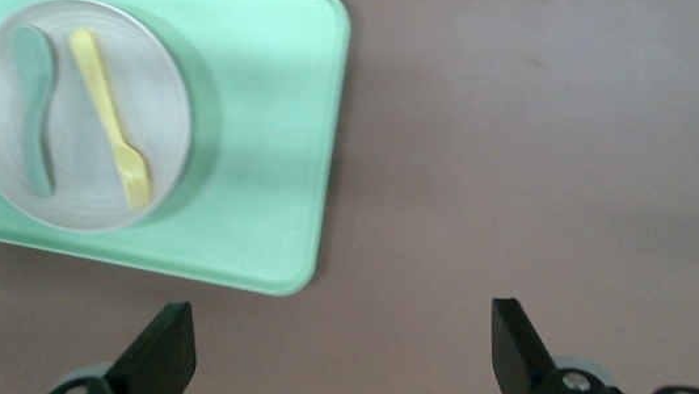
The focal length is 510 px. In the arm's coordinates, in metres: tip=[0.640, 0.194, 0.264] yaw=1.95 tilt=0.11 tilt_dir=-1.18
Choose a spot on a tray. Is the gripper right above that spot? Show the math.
Tray: at (256, 43)
Where the gripper would land: (395, 157)
Gap right in the picture ≈ -0.115 m
Gap up in the picture ≈ 0.096 m
Picture right, in the arm's axes = (cos(yaw), sin(yaw)) = (cos(1.95), sin(1.95)) = (-0.370, 0.929)
Picture up, in the arm's axes = (-sin(yaw), cos(yaw)) = (-0.929, -0.370)
Move = gap right * picture right + gap up * picture up = -0.115 * (-0.370, 0.929) + 0.096 * (-0.929, -0.370) = (-0.047, -0.142) m
Goal = tip + move = (0.640, 0.194) + (-0.047, -0.142) = (0.593, 0.052) m
Length of the move = sqrt((-0.047)^2 + (-0.142)^2) = 0.150 m
Lined up (within 0.02 m)? 0.150 >= 0.02, so no
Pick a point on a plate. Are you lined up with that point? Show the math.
Plate: at (87, 201)
Where the gripper would land: (395, 157)
Gap right in the picture ≈ -0.276 m
Gap up in the picture ≈ -0.040 m
Picture right, in the arm's axes = (cos(yaw), sin(yaw)) = (cos(1.95), sin(1.95)) = (-0.370, 0.929)
Picture up, in the arm's axes = (-sin(yaw), cos(yaw)) = (-0.929, -0.370)
Move = gap right * picture right + gap up * picture up = -0.276 * (-0.370, 0.929) + (-0.040) * (-0.929, -0.370) = (0.139, -0.242) m
Goal = tip + move = (0.640, 0.194) + (0.139, -0.242) = (0.779, -0.048) m
Length of the move = sqrt(0.139^2 + (-0.242)^2) = 0.279 m
Lined up (within 0.02 m)? 0.279 >= 0.02, so no
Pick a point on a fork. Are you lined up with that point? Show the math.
Fork: at (130, 162)
Where the gripper would land: (395, 157)
Gap right in the picture ≈ -0.228 m
Gap up in the picture ≈ -0.002 m
Picture right, in the arm's axes = (cos(yaw), sin(yaw)) = (cos(1.95), sin(1.95)) = (-0.370, 0.929)
Picture up, in the arm's axes = (-sin(yaw), cos(yaw)) = (-0.929, -0.370)
Move = gap right * picture right + gap up * picture up = -0.228 * (-0.370, 0.929) + (-0.002) * (-0.929, -0.370) = (0.086, -0.211) m
Goal = tip + move = (0.640, 0.194) + (0.086, -0.211) = (0.726, -0.017) m
Length of the move = sqrt(0.086^2 + (-0.211)^2) = 0.228 m
Lined up (within 0.02 m)? 0.228 >= 0.02, so no
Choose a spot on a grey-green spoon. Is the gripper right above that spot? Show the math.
Grey-green spoon: at (30, 46)
Where the gripper would land: (395, 157)
Gap right in the picture ≈ -0.304 m
Gap up in the picture ≈ 0.098 m
Picture right, in the arm's axes = (cos(yaw), sin(yaw)) = (cos(1.95), sin(1.95)) = (-0.370, 0.929)
Picture up, in the arm's axes = (-sin(yaw), cos(yaw)) = (-0.929, -0.370)
Move = gap right * picture right + gap up * picture up = -0.304 * (-0.370, 0.929) + 0.098 * (-0.929, -0.370) = (0.021, -0.319) m
Goal = tip + move = (0.640, 0.194) + (0.021, -0.319) = (0.661, -0.125) m
Length of the move = sqrt(0.021^2 + (-0.319)^2) = 0.320 m
Lined up (within 0.02 m)? 0.320 >= 0.02, so no
